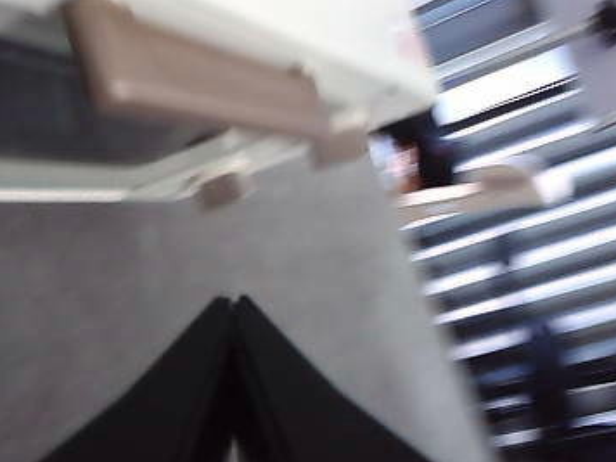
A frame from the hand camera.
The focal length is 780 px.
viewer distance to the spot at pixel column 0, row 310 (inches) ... 14.7
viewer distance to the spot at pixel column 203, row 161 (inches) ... 15.8
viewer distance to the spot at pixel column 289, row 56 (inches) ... 10.6
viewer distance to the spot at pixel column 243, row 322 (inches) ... 4.7
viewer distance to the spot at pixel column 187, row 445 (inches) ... 3.4
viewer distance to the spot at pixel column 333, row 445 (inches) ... 3.4
